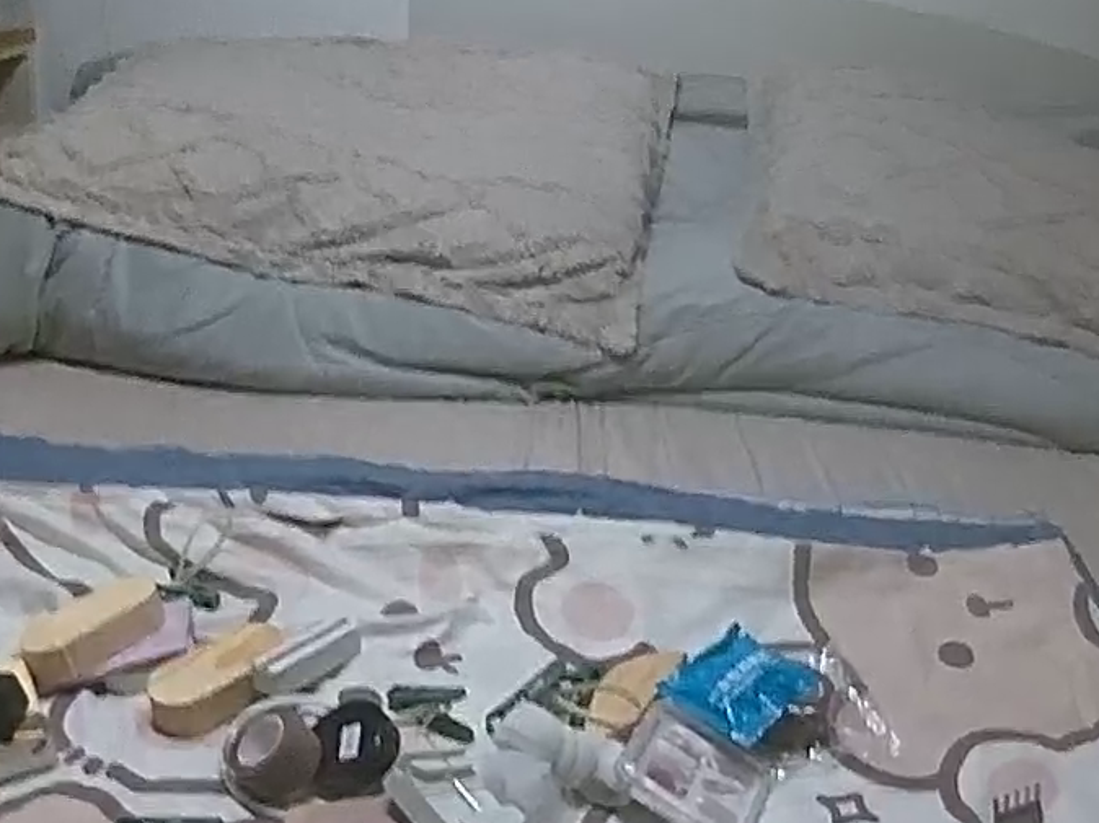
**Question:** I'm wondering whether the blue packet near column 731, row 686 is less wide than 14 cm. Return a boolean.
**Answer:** True

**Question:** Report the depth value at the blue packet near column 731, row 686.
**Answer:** It's roughly 51.2 cm from the lens.

